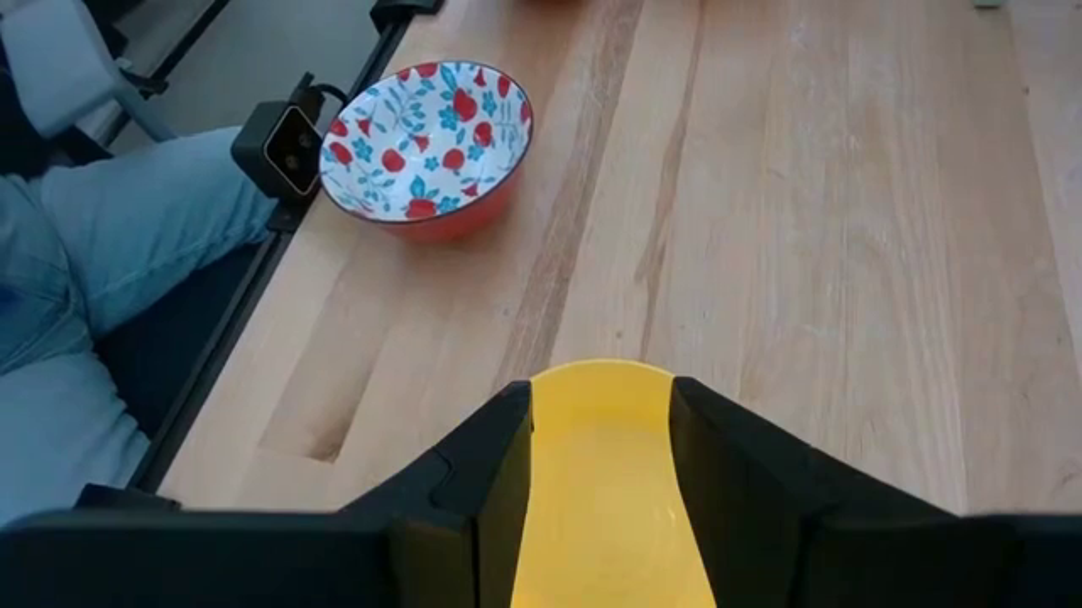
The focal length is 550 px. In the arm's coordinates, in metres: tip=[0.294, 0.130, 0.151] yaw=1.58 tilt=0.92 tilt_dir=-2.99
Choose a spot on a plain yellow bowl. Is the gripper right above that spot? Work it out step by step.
Plain yellow bowl: at (611, 554)
Going straight down, the gripper lands at: (632, 526)
Error right in the picture ≈ -0.010 m
Error up in the picture ≈ -0.011 m
Picture right, in the arm's axes = (cos(yaw), sin(yaw)) = (cos(1.58), sin(1.58)) = (-0.009, 1.000)
Picture up, in the arm's axes = (-sin(yaw), cos(yaw)) = (-1.000, -0.009)
Move = error right × picture right + error up × picture up = -0.010 × (-0.009, 1.000) + (-0.011) × (-1.000, -0.009) = (0.011, -0.010) m
Goal = tip + move = (0.294, 0.130) + (0.011, -0.010) = (0.305, 0.120) m
Distance to move = √(0.011² + (-0.010)²) = 0.015 m
Lined up (within 0.02 m)? 0.015 < 0.02, so yes
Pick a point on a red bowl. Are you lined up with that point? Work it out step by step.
Red bowl: at (426, 142)
Going straight down, the gripper lands at: (632, 526)
Error right in the picture ≈ -0.109 m
Error up in the picture ≈ 0.227 m
Picture right, in the arm's axes = (cos(yaw), sin(yaw)) = (cos(1.58), sin(1.58)) = (-0.009, 1.000)
Picture up, in the arm's axes = (-sin(yaw), cos(yaw)) = (-1.000, -0.009)
Move = error right × picture right + error up × picture up = -0.109 × (-0.009, 1.000) + 0.227 × (-1.000, -0.009) = (-0.226, -0.111) m
Goal = tip + move = (0.294, 0.130) + (-0.226, -0.111) = (0.068, 0.019) m
Distance to move = √((-0.226)² + (-0.111)²) = 0.252 m
Lined up (within 0.02 m)? 0.252 ≥ 0.02, so no
